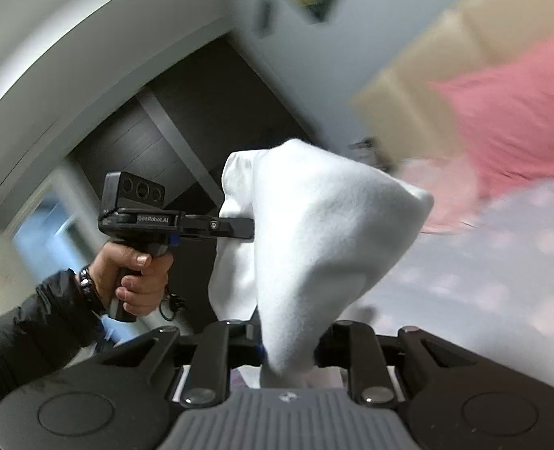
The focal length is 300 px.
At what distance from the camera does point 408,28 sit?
0.93m

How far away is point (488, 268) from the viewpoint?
1.709 feet

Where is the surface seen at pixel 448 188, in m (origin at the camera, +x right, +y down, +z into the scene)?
(0.526, -0.119, 0.837)

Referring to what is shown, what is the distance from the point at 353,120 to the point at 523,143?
4.090ft

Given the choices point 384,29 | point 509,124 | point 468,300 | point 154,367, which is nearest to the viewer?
point 154,367

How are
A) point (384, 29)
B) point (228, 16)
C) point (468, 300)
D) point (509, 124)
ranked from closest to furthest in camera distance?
point (468, 300) → point (509, 124) → point (384, 29) → point (228, 16)

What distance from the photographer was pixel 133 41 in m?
1.92

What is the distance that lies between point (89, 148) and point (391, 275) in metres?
2.64

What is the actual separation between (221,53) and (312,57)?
113.9 centimetres

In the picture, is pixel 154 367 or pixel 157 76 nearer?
pixel 154 367

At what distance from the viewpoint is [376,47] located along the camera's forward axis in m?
1.16

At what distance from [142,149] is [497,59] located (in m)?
2.48

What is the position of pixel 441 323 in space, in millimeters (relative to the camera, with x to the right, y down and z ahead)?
(314, 187, 503)

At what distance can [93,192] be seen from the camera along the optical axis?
2.37m

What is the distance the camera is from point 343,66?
1.48m

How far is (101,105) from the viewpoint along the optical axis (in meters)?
2.25

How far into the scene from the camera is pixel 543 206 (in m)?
0.50

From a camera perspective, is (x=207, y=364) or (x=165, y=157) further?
(x=165, y=157)

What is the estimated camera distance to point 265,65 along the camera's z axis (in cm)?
230.4

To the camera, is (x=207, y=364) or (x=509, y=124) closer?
(x=207, y=364)

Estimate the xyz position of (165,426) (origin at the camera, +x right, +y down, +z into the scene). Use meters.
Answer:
(-0.022, 0.038, 0.046)

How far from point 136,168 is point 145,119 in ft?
1.40

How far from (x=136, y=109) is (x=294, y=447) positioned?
282.5 cm
